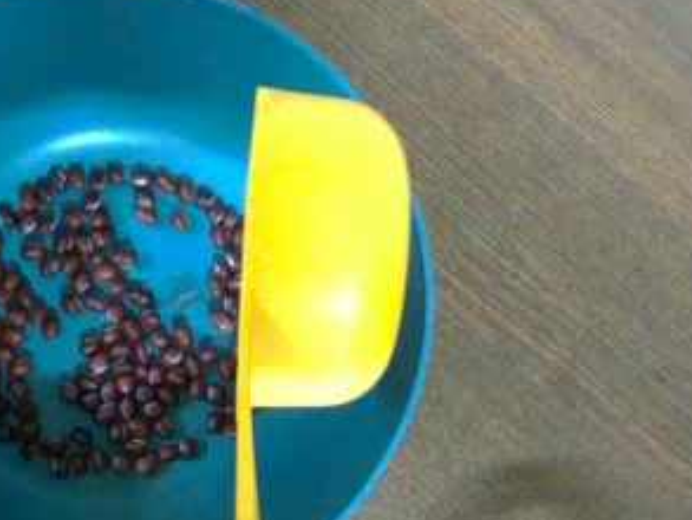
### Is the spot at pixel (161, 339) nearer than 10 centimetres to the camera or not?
No.

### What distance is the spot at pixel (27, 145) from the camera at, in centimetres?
Around 24 centimetres.

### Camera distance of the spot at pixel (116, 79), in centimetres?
Around 24 centimetres.

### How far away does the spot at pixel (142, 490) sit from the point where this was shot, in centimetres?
Around 24 centimetres.

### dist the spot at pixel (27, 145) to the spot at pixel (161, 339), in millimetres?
Around 77 millimetres.

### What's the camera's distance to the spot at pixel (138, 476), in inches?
Around 9 inches.

